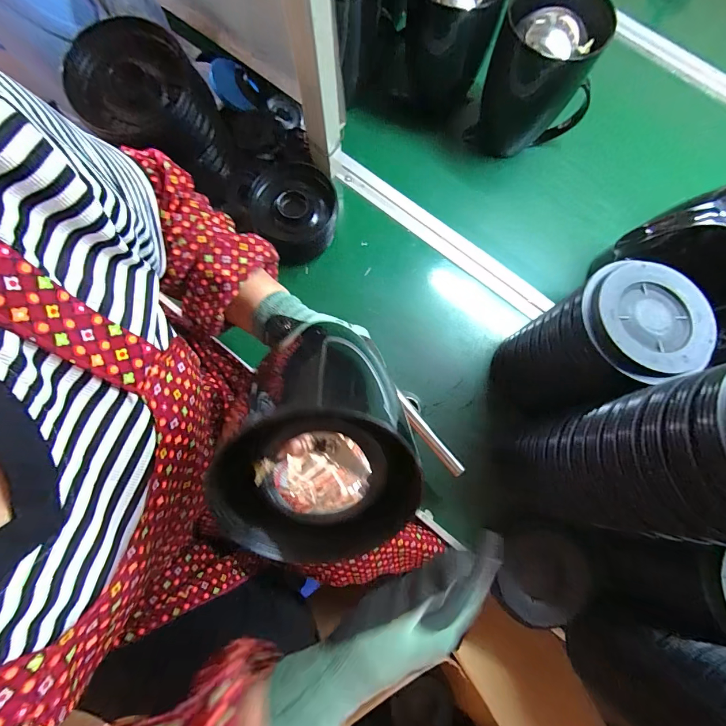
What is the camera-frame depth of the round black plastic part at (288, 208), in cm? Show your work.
Edge pixels: (292, 161), (292, 267)
Real span across the view: about 15.6 cm
Span in pixels = 267 - 161 = 106 px
Focal length: about 360 px
Distance = focal length * real span / span in pixels = 360 * 15.6 / 106 = 53.0 cm
